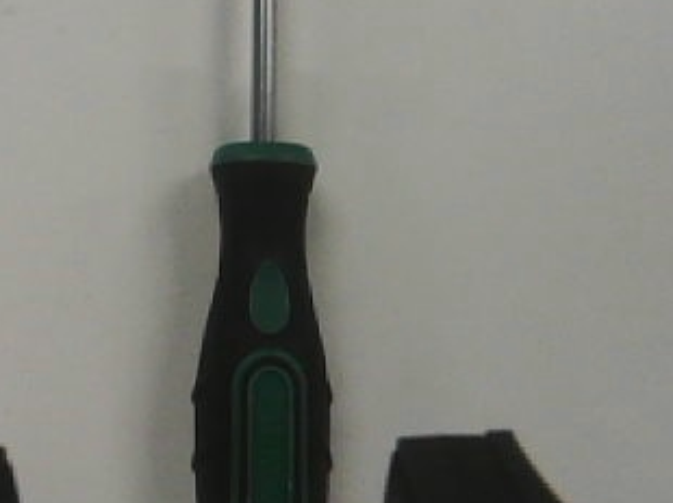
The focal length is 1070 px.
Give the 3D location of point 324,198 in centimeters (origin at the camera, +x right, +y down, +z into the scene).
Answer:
(-0.3, -1.4, 27.4)

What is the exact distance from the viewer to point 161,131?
10.54 inches

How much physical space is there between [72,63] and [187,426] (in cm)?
9.6

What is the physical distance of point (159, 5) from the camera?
0.270 m

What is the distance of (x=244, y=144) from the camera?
25.0cm

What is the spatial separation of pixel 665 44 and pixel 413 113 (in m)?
0.070

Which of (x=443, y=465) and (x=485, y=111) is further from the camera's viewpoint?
(x=485, y=111)

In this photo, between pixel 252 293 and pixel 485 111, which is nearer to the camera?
pixel 252 293

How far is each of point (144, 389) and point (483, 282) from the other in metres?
0.091

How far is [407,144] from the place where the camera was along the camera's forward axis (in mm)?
280

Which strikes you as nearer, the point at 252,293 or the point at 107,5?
the point at 252,293

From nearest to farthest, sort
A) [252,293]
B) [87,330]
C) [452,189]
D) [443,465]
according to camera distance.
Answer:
[443,465]
[252,293]
[87,330]
[452,189]

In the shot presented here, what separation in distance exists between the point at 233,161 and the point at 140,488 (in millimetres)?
84

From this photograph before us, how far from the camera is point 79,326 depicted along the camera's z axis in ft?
0.855

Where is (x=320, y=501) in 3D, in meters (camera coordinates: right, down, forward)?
(-0.004, 0.055, 0.237)

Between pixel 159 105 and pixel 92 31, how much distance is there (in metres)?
0.025

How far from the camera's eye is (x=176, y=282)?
10.49 inches

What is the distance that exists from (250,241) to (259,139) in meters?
0.032

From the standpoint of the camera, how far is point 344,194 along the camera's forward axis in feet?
0.905

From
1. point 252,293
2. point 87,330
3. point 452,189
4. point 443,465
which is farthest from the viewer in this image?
point 452,189

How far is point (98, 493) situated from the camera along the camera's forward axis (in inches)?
10.15

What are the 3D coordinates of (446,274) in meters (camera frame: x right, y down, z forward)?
(0.028, 0.006, 0.280)

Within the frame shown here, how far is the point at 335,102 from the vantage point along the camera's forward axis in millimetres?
277
